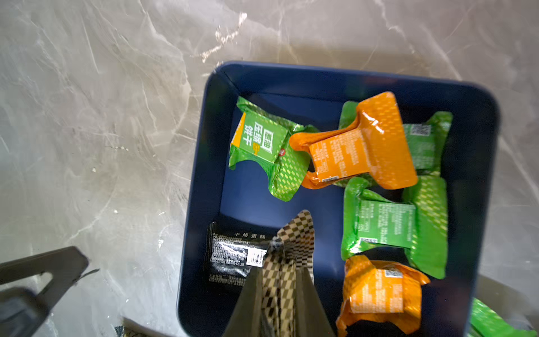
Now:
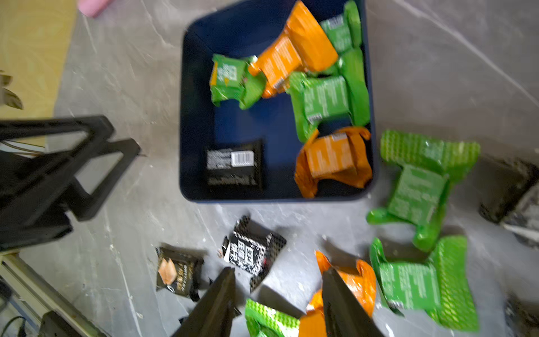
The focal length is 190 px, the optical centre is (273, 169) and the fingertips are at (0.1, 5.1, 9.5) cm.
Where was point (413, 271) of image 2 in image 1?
out of view
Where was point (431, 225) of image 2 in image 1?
out of view
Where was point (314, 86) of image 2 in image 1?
[377, 201]
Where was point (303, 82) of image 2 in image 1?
[362, 188]
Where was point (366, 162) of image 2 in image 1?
[418, 312]
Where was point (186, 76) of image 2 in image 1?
[205, 129]
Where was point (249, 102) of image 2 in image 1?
[285, 192]
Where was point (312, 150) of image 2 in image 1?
[358, 280]
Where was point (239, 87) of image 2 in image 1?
[273, 163]
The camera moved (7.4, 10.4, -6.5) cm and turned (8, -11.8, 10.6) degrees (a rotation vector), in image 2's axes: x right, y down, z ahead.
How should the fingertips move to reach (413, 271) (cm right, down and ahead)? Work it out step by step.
Same point in image 1: out of view, so can't triangulate
Estimated depth ≈ 15.5 cm
Right of the camera ≈ 11.5 cm
Down from the camera ≈ 7.8 cm
Offset = (right, down, depth) − fingertips = (11.5, 7.8, 15.5) − (0.1, 5.1, 9.5) = (11.4, 2.7, 6.0) cm
If I closed now, would that point be between the fingertips? no
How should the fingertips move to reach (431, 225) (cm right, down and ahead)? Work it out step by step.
Same point in image 1: out of view, so can't triangulate
Estimated depth ≈ 15.7 cm
Right of the camera ≈ 13.1 cm
Down from the camera ≈ 4.3 cm
Offset = (right, down, depth) − fingertips = (13.1, 4.3, 15.7) − (0.1, 5.1, 9.5) = (13.0, -0.8, 6.2) cm
If I closed now, would that point be between the fingertips? no
